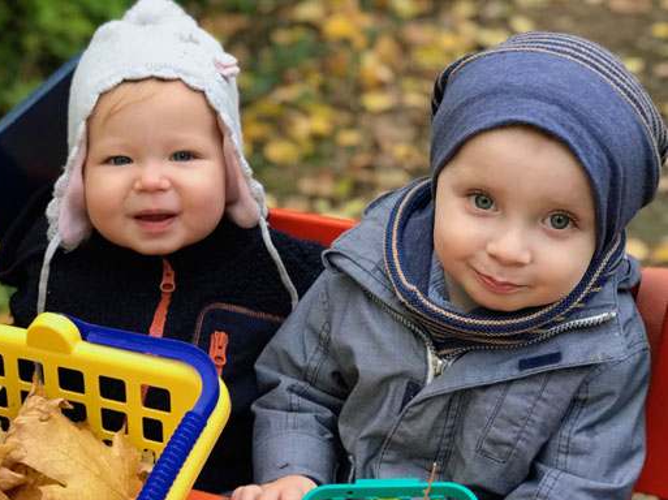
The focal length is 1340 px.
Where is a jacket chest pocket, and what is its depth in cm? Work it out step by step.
Position in the image: (235, 345)
Edge pixels: (229, 305), (244, 408)
Apparent span = sqrt((244 - 229)^2 + (408 - 305)^2) = 104 px
Physical span: about 8.3 cm
Distance from the camera = focal length * physical span / apparent span = 1340 * 8.3 / 104 = 106.9 cm
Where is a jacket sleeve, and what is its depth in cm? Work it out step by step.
Position in the image: (300, 395)
Edge pixels: (289, 473), (323, 272)
Apparent span = sqrt((323 - 289)^2 + (473 - 272)^2) = 204 px
Physical span: about 15.3 cm
Distance from the camera = focal length * physical span / apparent span = 1340 * 15.3 / 204 = 100.5 cm
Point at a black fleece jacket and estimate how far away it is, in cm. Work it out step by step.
Position in the image: (194, 305)
Edge pixels: (7, 237), (264, 341)
Apparent span = sqrt((264 - 7)^2 + (341 - 237)^2) = 277 px
Physical span: about 22.3 cm
Distance from the camera = focal length * physical span / apparent span = 1340 * 22.3 / 277 = 107.9 cm
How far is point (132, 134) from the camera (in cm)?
99.2
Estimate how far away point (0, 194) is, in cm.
109.2
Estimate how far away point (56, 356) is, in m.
0.883
